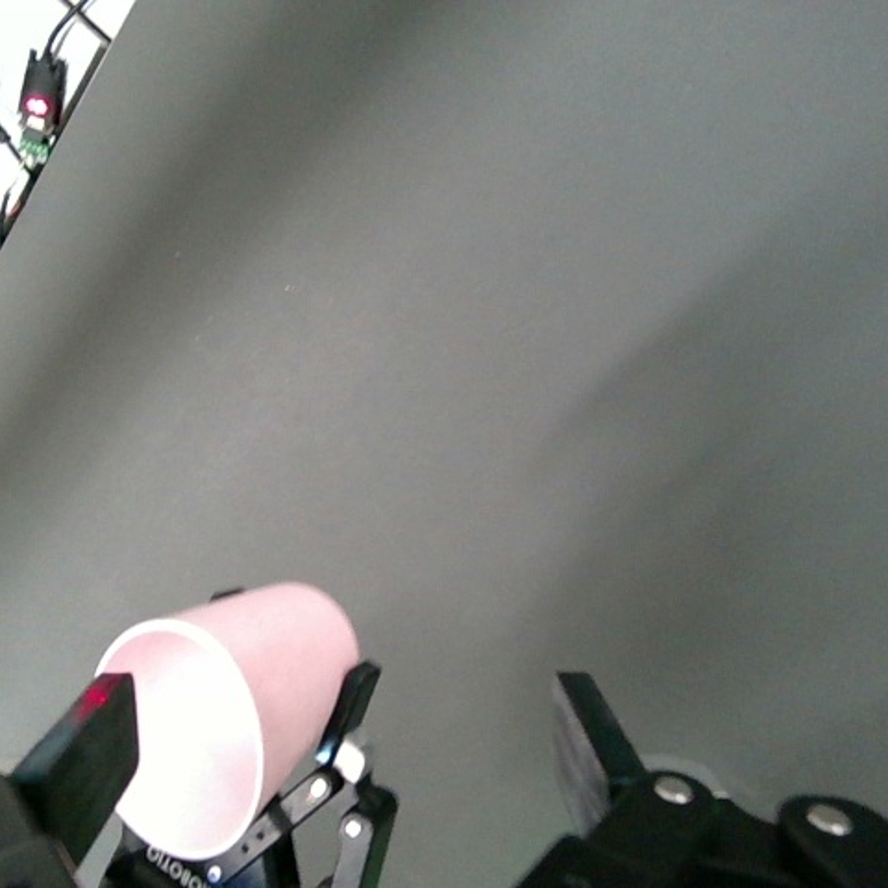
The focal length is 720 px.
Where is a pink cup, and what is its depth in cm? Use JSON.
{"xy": [239, 674], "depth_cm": 23.6}
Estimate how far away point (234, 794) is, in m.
0.258
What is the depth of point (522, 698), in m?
0.665
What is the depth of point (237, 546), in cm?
69.4
